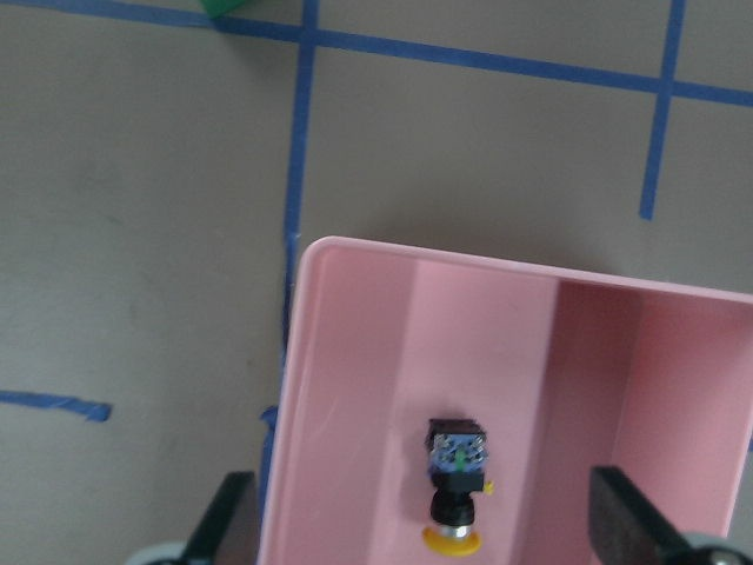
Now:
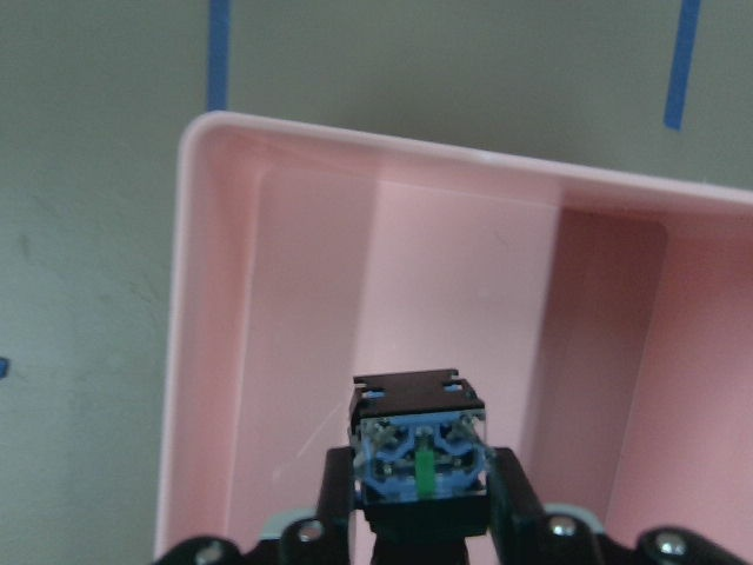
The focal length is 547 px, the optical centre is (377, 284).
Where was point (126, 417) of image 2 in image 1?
[208, 451]
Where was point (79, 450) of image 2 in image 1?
[167, 478]
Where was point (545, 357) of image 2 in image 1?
[547, 400]
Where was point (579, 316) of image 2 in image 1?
[574, 367]
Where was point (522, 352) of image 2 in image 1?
[530, 396]
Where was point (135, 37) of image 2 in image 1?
[228, 150]
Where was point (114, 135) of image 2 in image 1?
[208, 225]
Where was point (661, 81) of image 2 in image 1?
[636, 183]
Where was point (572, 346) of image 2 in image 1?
[569, 391]
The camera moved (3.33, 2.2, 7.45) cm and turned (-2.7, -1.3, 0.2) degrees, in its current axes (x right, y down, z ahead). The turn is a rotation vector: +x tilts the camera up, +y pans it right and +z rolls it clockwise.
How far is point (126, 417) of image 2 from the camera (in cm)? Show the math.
Match in image 1: (208, 451)
Lens distortion: small
With the camera's turn undone = (208, 451) rotated by (2.7, 1.3, -0.2) degrees = (224, 423)
Parallax in x = 224 - 126 = 98 px
Pixels from centre = 224 - 377 = -153 px
Depth = (focal length × move right - pixels from centre × move ahead) / parallax = (547 × 3.33 - (-153) × 7.45) / 98 = (1821.51 - (-1139.85)) / 98 = 2961.36 / 98 = 30.2 cm
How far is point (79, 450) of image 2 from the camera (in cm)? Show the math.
Match in image 1: (167, 478)
Lens distortion: small
With the camera's turn undone = (167, 478) rotated by (2.7, 1.3, -0.2) degrees = (185, 449)
Parallax in x = 185 - 79 = 106 px
Pixels from centre = 185 - 377 = -192 px
Depth = (focal length × move right - pixels from centre × move ahead) / parallax = (547 × 3.33 - (-192) × 7.45) / 106 = (1821.51 - (-1430.4)) / 106 = 3251.91 / 106 = 30.7 cm
